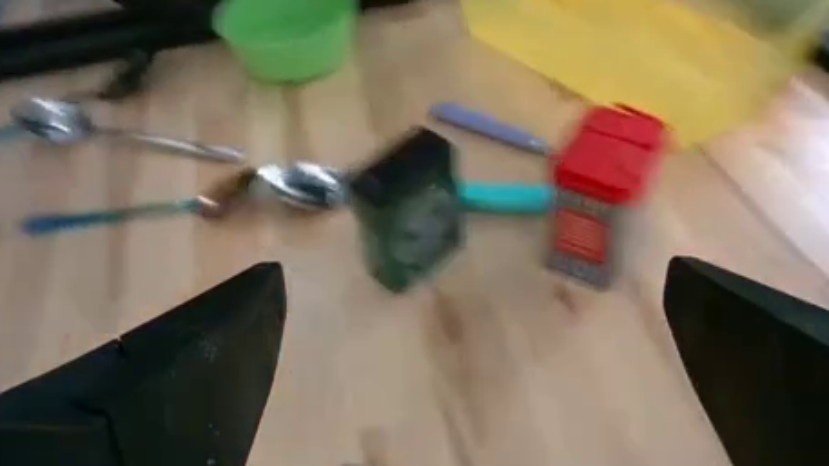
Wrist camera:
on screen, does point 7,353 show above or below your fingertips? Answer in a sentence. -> Point 7,353 appears below the fingertips in the photo.
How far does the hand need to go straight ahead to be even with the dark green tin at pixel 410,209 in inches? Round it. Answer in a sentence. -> The dark green tin at pixel 410,209 is 8 inches ahead.
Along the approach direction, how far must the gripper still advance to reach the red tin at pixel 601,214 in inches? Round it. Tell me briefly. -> About 7 inches along the axis.
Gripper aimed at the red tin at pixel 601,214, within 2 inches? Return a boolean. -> false
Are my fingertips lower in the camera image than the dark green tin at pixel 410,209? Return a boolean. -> True.
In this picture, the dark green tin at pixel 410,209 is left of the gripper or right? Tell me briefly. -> Left, I think.
